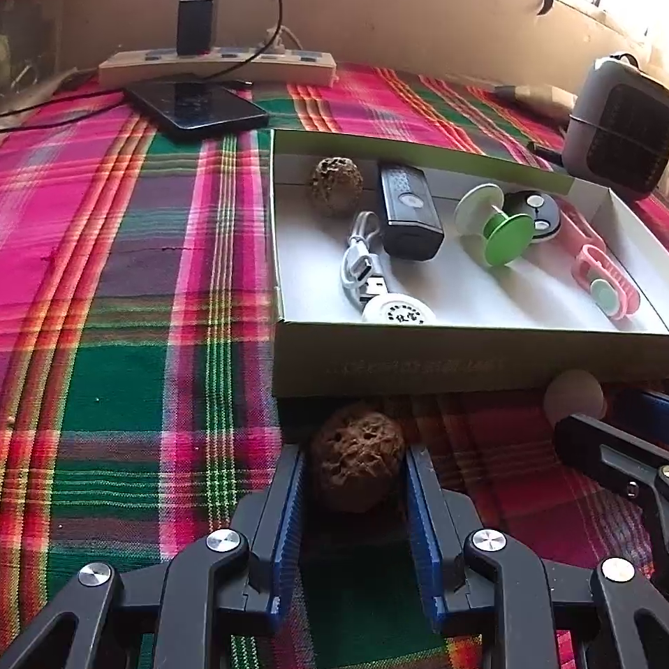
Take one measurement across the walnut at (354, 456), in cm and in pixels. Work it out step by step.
True size ≈ 3.1 cm
Opposite edges: (342, 511), (367, 405)
Size in pixels = √((367 − 342)² + (511 − 405)²) = 109 px
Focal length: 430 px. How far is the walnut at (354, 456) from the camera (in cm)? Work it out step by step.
Depth = focal length × true size ÷ size in pixels = 430 × 3.1 ÷ 109 = 12.2 cm
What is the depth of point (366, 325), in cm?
11.9
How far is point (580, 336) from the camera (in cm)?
14.0
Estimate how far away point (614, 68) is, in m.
0.269
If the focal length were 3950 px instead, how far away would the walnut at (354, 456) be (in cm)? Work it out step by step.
Depth = focal length × true size ÷ size in pixels = 3950 × 3.1 ÷ 109 = 112.3 cm
